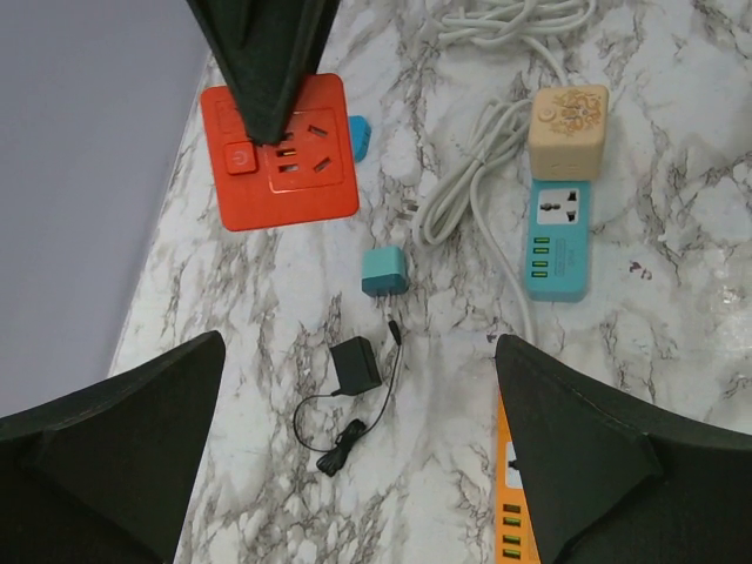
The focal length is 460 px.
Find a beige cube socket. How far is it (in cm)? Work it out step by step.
Position in the image: (568, 120)
Edge pixels: (568, 87), (568, 179)
Span in pixels = 179 - 87 = 92 px
Actual span ≈ 7.3 cm
Depth = focal length · actual span / span in pixels = 460 · 7.3 / 92 = 36.5 cm
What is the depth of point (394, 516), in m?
0.412
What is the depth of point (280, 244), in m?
0.561
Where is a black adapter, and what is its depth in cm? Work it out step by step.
Position in the image: (354, 357)
Edge pixels: (344, 342), (359, 394)
Span in pixels = √((359 - 344)² + (394 - 342)²) = 54 px
Actual span ≈ 5.2 cm
Depth = focal length · actual span / span in pixels = 460 · 5.2 / 54 = 44.3 cm
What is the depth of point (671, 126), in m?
0.415
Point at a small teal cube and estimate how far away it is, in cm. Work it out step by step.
Position in the image: (384, 264)
Edge pixels: (381, 248), (386, 296)
Span in pixels = √((386 - 381)² + (296 - 248)²) = 48 px
Actual span ≈ 4.9 cm
Depth = focal length · actual span / span in pixels = 460 · 4.9 / 48 = 47.0 cm
